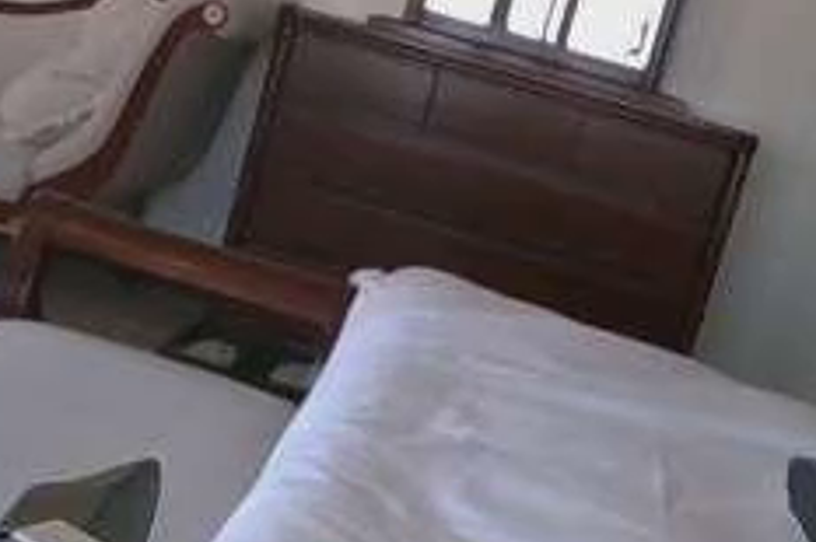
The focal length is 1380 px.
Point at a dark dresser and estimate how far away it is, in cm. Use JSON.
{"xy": [579, 197], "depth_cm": 325.8}
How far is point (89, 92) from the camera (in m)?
3.29
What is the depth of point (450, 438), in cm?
122.5
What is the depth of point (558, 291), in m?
3.29
